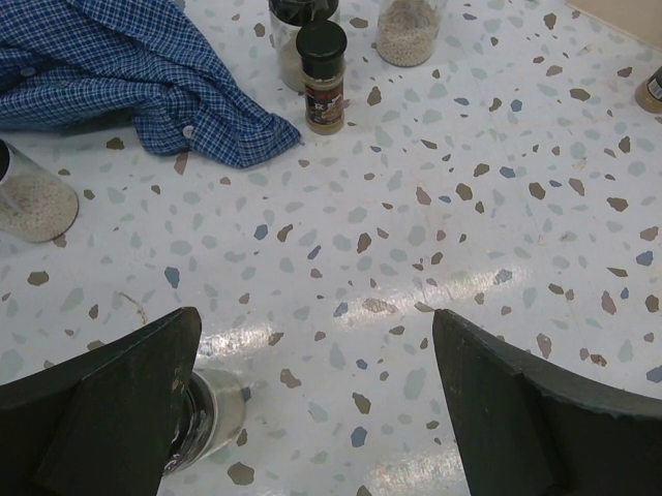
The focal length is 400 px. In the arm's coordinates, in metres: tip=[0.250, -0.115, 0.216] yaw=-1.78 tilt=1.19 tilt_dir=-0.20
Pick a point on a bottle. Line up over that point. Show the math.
Bottle: at (321, 40)
Spot straight below the gripper: (330, 362)
Offset right in the picture ≈ -0.006 m
Offset up in the picture ≈ 0.235 m
Picture right, in the arm's axes = (cos(yaw), sin(yaw)) = (cos(-1.78), sin(-1.78)) = (-0.208, -0.978)
Picture up, in the arm's axes = (-sin(yaw), cos(yaw)) = (0.978, -0.208)
Move = offset right · picture right + offset up · picture up = -0.006 · (-0.208, -0.978) + 0.235 · (0.978, -0.208) = (0.231, -0.043) m
Goal = tip + move = (0.250, -0.115) + (0.231, -0.043) = (0.481, -0.158) m
Length of the move = √(0.231² + (-0.043)²) = 0.235 m
Lined up before moving (within 0.02 m)? 0.235 ≥ 0.02, so no
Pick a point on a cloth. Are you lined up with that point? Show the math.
Cloth: at (81, 59)
Spot straight below the gripper: (330, 362)
Offset right in the picture ≈ -0.233 m
Offset up in the picture ≈ 0.269 m
Picture right, in the arm's axes = (cos(yaw), sin(yaw)) = (cos(-1.78), sin(-1.78)) = (-0.208, -0.978)
Picture up, in the arm's axes = (-sin(yaw), cos(yaw)) = (0.978, -0.208)
Move = offset right · picture right + offset up · picture up = -0.233 · (-0.208, -0.978) + 0.269 · (0.978, -0.208) = (0.312, 0.172) m
Goal = tip + move = (0.250, -0.115) + (0.312, 0.172) = (0.562, 0.057) m
Length of the move = √(0.312² + 0.172²) = 0.356 m
Lined up (within 0.02 m)? 0.356 ≥ 0.02, so no
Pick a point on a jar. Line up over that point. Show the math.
Jar: at (37, 204)
Spot straight below the gripper: (330, 362)
Offset right in the picture ≈ -0.250 m
Offset up in the picture ≈ 0.127 m
Picture right, in the arm's axes = (cos(yaw), sin(yaw)) = (cos(-1.78), sin(-1.78)) = (-0.208, -0.978)
Picture up, in the arm's axes = (-sin(yaw), cos(yaw)) = (0.978, -0.208)
Move = offset right · picture right + offset up · picture up = -0.250 · (-0.208, -0.978) + 0.127 · (0.978, -0.208) = (0.176, 0.218) m
Goal = tip + move = (0.250, -0.115) + (0.176, 0.218) = (0.426, 0.103) m
Length of the move = √(0.176² + 0.218²) = 0.280 m
Lined up before moving (within 0.02 m)? 0.280 ≥ 0.02, so no
